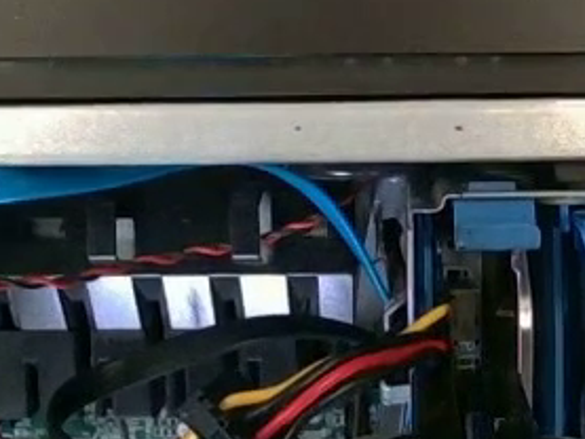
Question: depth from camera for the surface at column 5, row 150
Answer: It's 15.5cm away.

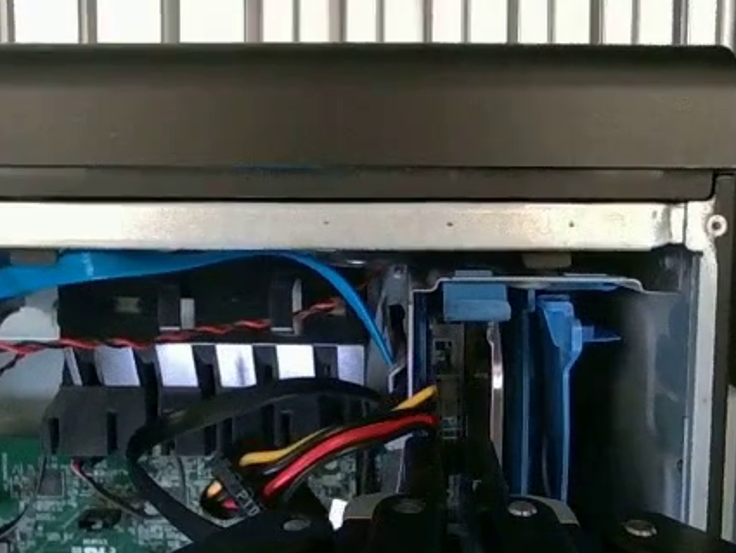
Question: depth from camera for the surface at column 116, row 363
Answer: It's 23.9cm away.

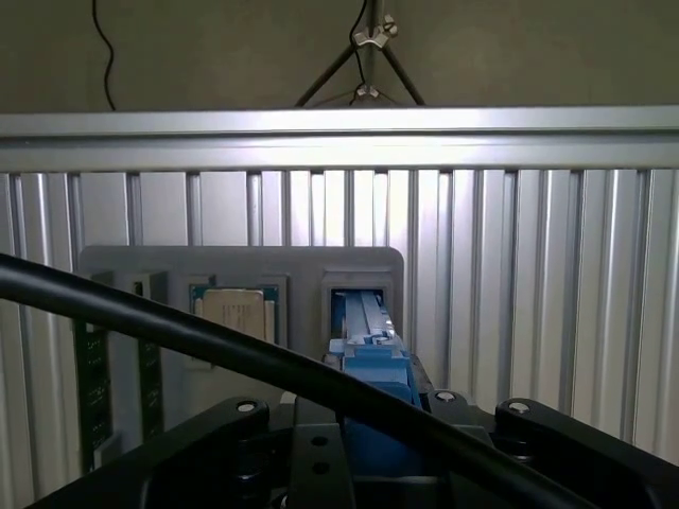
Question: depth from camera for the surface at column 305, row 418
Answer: It's 9.7cm away.

